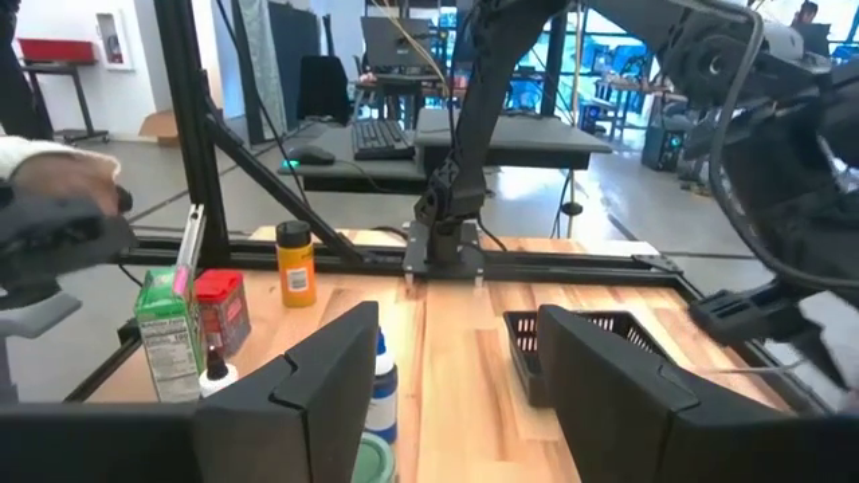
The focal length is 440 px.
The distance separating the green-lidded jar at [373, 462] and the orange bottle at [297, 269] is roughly 36.3 centimetres.
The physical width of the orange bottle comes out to 4.5 centimetres.
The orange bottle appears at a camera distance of 57.4 centimetres.
